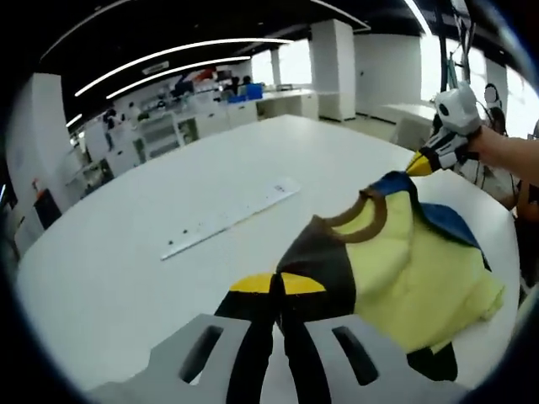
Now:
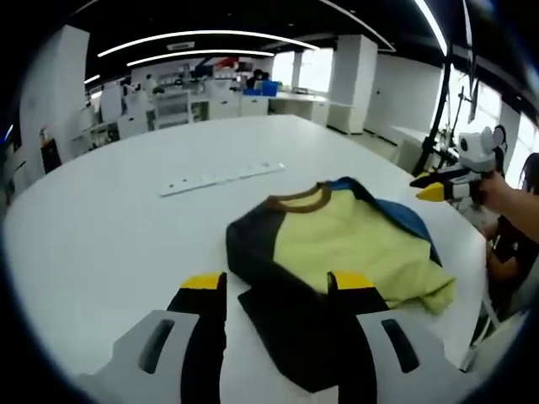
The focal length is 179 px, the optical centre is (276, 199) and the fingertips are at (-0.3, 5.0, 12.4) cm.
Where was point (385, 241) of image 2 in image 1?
[443, 261]
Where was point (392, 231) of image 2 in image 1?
[445, 245]
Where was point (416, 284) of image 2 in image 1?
[477, 303]
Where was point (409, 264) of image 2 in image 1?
[471, 284]
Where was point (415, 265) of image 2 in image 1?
[476, 283]
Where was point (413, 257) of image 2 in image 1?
[471, 273]
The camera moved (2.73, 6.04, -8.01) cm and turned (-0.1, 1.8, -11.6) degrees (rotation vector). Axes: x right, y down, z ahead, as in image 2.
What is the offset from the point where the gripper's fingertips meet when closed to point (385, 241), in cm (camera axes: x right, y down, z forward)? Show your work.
Same point in image 1: (443, 261)
Lens distortion: too large to triangulate
Estimated depth ≈ 25.6 cm
Right of the camera ≈ 18.4 cm
Down from the camera ≈ 7.2 cm
From the fingertips = (right, down, depth) - fingertips = (18.4, 7.2, 25.6) - (-0.3, 5.0, 12.4) = (18.7, 2.2, 13.2) cm
Between the fingers? no
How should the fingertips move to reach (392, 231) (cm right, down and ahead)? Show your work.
Same point in image 1: (445, 245)
Lens distortion: too large to triangulate
Estimated depth ≈ 27.0 cm
Right of the camera ≈ 21.0 cm
Down from the camera ≈ 5.9 cm
From the fingertips = (right, down, depth) - fingertips = (21.0, 5.9, 27.0) - (-0.3, 5.0, 12.4) = (21.3, 0.9, 14.6) cm
Between the fingers? no
